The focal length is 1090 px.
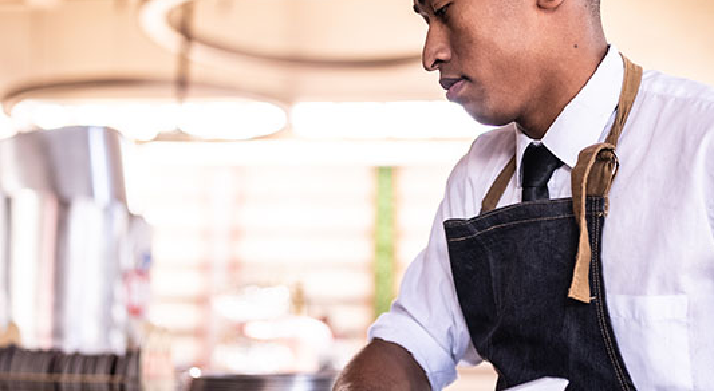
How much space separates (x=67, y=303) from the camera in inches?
102

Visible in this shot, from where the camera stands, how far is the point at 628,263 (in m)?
1.31

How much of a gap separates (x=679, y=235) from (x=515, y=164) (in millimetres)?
339

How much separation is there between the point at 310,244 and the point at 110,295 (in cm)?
653

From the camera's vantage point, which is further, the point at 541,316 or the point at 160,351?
the point at 160,351

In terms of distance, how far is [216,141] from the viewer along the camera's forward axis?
9088mm

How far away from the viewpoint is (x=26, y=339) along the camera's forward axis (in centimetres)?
256

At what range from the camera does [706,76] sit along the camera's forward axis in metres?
8.57

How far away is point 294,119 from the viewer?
898 centimetres

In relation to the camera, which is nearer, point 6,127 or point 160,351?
point 160,351

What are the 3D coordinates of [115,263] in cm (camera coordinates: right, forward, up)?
(-58, 266, -16)

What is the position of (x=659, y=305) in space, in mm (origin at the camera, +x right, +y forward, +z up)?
(357, 1271, -130)

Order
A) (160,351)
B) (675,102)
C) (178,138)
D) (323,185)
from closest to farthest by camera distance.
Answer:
1. (675,102)
2. (160,351)
3. (178,138)
4. (323,185)

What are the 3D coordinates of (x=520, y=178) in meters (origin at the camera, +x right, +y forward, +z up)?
(0.23, 1.50, 0.02)

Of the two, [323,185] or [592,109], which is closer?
[592,109]

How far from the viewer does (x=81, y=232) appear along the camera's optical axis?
8.57ft

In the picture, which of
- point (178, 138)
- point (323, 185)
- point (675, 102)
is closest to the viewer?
point (675, 102)

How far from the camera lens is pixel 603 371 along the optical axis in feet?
4.28

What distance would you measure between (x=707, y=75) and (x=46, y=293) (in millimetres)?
7049

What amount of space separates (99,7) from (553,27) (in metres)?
8.55

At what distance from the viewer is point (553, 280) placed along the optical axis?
1.35 meters

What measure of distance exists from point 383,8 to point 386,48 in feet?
1.13

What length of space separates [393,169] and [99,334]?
21.7ft
